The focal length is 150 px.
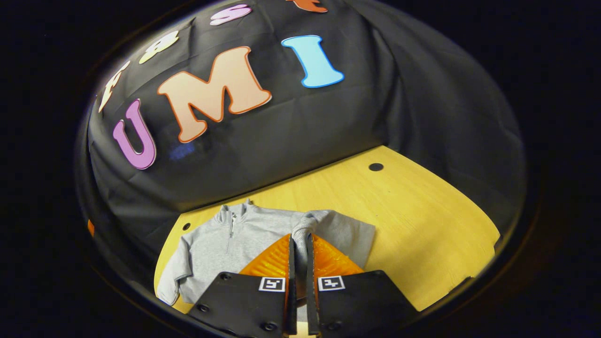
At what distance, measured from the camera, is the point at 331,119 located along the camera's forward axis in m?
0.51

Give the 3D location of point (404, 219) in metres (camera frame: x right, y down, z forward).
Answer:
(0.249, 0.128, 0.286)

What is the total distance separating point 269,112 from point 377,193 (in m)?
0.45

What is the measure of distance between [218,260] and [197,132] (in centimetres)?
47.1

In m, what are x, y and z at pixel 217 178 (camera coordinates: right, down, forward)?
(-0.337, 0.027, 0.542)

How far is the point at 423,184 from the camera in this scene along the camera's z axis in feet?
1.13

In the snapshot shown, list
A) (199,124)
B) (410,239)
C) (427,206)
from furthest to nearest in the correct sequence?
(199,124), (427,206), (410,239)

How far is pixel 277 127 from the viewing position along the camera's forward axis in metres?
0.50

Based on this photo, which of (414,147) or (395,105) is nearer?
(395,105)

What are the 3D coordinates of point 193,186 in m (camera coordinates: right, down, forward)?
(-0.465, 0.068, 0.533)

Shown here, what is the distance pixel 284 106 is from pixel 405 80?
61.5cm

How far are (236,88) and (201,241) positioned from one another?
0.59 metres

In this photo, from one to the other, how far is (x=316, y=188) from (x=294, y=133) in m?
0.23

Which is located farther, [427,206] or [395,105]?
[395,105]

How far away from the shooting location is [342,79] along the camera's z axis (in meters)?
0.45

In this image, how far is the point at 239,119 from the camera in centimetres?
45.5

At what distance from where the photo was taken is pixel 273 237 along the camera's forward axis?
34.4 centimetres

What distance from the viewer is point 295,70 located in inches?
16.37

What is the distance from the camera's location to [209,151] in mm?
481

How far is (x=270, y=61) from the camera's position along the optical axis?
0.38 m

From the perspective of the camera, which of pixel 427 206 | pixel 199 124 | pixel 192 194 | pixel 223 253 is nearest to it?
pixel 427 206

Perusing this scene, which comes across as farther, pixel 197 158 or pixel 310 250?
pixel 197 158

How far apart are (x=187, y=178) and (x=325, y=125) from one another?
61.4 cm
